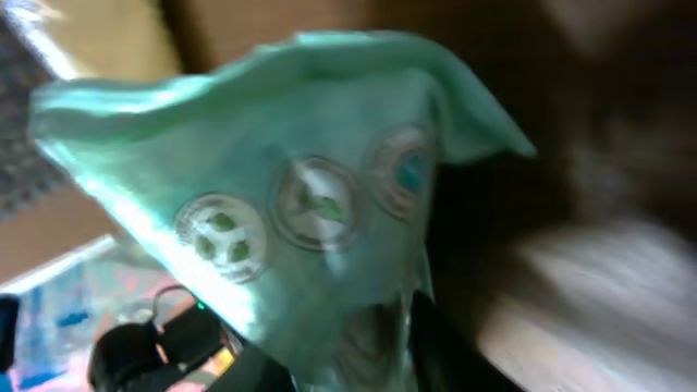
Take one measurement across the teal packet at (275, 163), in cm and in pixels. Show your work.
True size ≈ 6.1 cm
Endpoints: (175, 277), (391, 33)
Size in the image = √((391 − 175)² + (277 − 33)²) = 326 px
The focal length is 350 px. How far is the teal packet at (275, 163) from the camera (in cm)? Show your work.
Distance = focal length × true size / size in the image = 350 × 6.1 / 326 = 6.5 cm
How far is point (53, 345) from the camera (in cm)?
85.1
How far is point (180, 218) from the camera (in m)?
0.065
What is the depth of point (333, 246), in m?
0.066
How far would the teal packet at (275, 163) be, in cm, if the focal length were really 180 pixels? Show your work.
Distance = focal length × true size / size in the image = 180 × 6.1 / 326 = 3.4 cm
